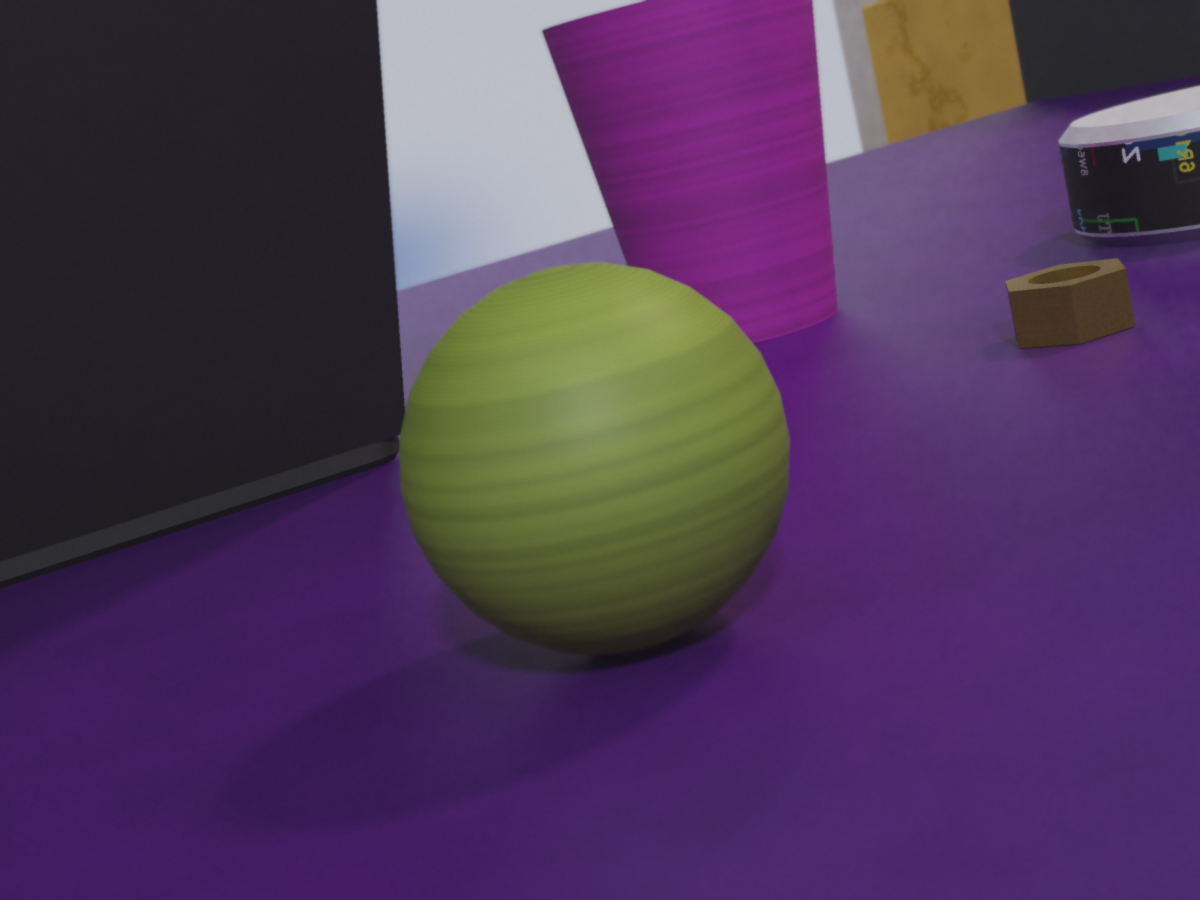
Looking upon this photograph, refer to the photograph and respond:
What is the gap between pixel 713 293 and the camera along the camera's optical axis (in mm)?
457

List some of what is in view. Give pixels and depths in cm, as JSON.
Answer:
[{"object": "nut", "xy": [1070, 304], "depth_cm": 36.2}]

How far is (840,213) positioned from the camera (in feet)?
2.350

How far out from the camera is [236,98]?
0.335 m

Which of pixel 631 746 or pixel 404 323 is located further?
pixel 404 323

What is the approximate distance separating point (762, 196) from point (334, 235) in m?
0.133

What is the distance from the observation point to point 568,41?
44.9cm

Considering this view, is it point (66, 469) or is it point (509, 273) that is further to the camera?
point (509, 273)

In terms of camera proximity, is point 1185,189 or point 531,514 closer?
point 531,514

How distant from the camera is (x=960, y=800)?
0.568 feet

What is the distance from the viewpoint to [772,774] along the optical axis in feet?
0.623

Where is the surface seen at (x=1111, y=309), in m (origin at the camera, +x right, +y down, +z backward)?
(0.114, -0.031, -0.365)

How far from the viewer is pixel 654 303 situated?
22.2cm

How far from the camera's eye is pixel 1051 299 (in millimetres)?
365

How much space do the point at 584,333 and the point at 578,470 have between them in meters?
0.019

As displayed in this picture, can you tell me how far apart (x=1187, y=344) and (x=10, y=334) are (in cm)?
24.6

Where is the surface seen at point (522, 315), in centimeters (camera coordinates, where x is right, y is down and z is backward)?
(-1.0, -1.8, -22.1)

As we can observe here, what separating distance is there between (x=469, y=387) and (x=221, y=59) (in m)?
0.142
